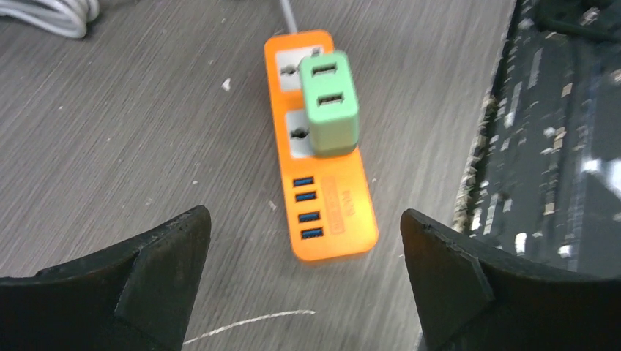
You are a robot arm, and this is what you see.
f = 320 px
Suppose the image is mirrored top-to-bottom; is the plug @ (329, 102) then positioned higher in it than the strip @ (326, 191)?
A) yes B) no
B
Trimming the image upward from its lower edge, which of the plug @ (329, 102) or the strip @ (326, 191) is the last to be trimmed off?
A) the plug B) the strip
A
